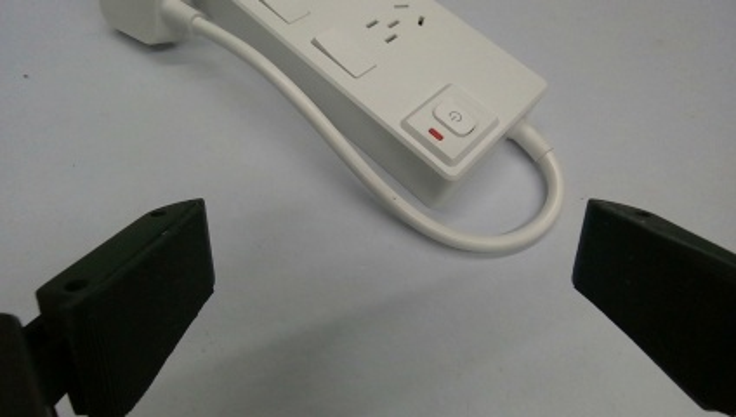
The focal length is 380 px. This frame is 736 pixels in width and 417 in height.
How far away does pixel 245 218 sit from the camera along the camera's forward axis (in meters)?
0.155

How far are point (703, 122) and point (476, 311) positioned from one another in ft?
0.674

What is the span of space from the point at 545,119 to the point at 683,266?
0.162 metres

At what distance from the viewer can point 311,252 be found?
6.01 inches

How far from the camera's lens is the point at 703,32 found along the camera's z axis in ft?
0.920

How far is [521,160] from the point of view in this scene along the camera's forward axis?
0.633 feet

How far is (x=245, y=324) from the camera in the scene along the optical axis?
0.136m

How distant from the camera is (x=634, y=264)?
2.96 inches

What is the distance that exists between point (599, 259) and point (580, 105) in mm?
172

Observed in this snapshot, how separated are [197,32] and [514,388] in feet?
0.655

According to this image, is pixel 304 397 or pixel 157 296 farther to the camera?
pixel 304 397

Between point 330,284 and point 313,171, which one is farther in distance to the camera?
point 313,171

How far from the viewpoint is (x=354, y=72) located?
168 mm

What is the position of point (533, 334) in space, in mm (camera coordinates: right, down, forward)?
(67, 51, 152)

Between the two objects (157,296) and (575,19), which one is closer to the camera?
(157,296)

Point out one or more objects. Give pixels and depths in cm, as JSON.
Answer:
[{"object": "strip", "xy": [408, 79], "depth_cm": 17.2}]

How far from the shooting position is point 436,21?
0.195 metres

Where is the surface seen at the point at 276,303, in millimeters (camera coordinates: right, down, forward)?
(-34, 35, 141)
